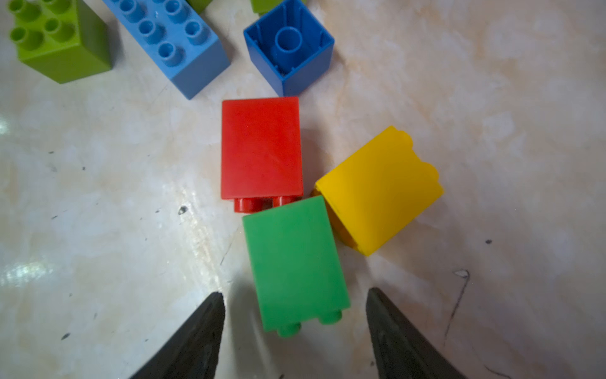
What side-to-side motion aligns the claw with the blue brick located at (289, 41), in metres? 0.004 m to the left, more or less.
How much should the claw move across and up or down to aim at the dark green plastic brick located at (297, 273), in metres? About 0.000 m to the right and 0.026 m up.
End effector frame, image vertical: up or down toward the blue brick located at (289, 41)? Up from the camera's view.
Robot self-check: advance 0.03 m in gripper direction; still short of the blue brick located at (289, 41)? Yes.
